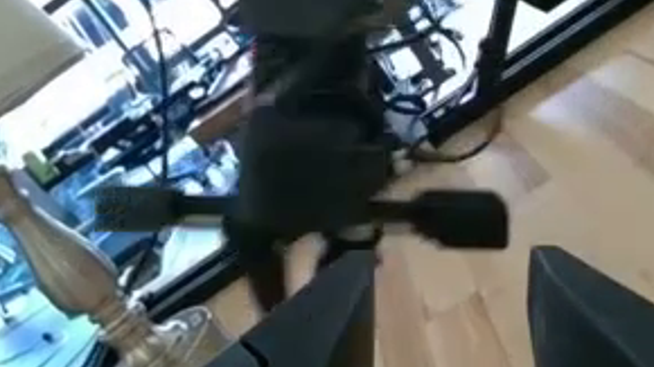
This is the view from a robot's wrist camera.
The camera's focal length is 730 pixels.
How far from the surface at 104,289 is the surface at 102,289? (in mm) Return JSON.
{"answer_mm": 2}
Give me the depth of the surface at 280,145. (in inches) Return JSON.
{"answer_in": 10.8}
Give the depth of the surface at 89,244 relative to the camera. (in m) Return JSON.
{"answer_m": 0.645}
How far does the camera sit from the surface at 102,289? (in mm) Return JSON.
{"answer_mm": 640}
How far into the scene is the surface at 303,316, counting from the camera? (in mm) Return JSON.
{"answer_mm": 83}
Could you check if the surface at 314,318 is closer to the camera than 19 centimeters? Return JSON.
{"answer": true}
